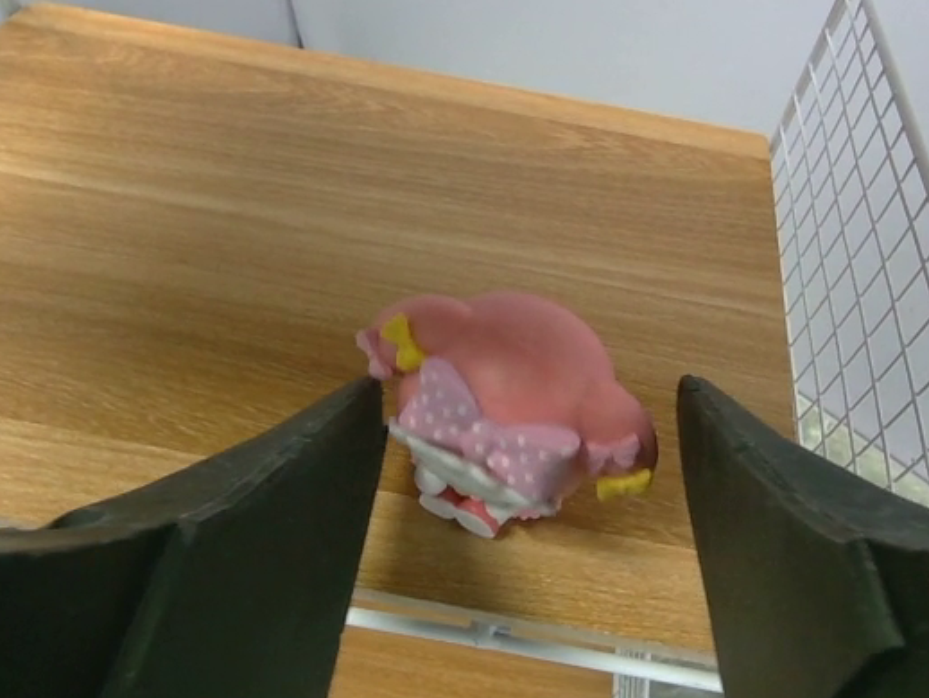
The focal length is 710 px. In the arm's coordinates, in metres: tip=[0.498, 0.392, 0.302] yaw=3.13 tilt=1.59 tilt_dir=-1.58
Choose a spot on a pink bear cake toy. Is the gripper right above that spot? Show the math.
Pink bear cake toy: pixel (513, 408)
Where the gripper would land: (527, 392)
Gap right in the picture ≈ -0.005 m
Gap up in the picture ≈ -0.020 m
Picture right, in the arm's axes = (cos(yaw), sin(yaw)) = (cos(3.13), sin(3.13)) = (-1.000, 0.012)
Picture up, in the arm's axes = (-sin(yaw), cos(yaw)) = (-0.012, -1.000)
Move = gap right × picture right + gap up × picture up = -0.005 × (-1.000, 0.012) + (-0.020) × (-0.012, -1.000) = (0.005, 0.020) m
Target = tip + move = (0.498, 0.392) + (0.005, 0.020) = (0.503, 0.412) m
Distance to move = √(0.005² + 0.020²) = 0.021 m
Lined up (within 0.02 m)? 0.021 ≥ 0.02, so no
